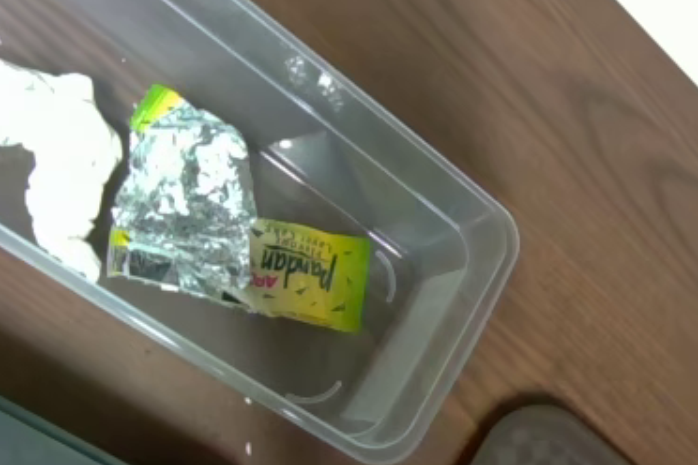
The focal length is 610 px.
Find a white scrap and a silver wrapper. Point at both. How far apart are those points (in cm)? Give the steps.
White scrap: at (27, 107), depth ~ 27.1 cm
Silver wrapper: at (186, 214), depth ~ 29.8 cm
Difference across the image ~ 7.6 cm
Depth difference = 29.8 - 27.1 = 2.7 cm
Straight-line distance = sqrt(difference across the image**2 + depth difference**2) = sqrt(7.6**2 + 2.7**2) = 8.1 cm
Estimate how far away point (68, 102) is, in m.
0.280
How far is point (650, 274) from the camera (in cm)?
45.3
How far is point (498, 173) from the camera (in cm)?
41.0
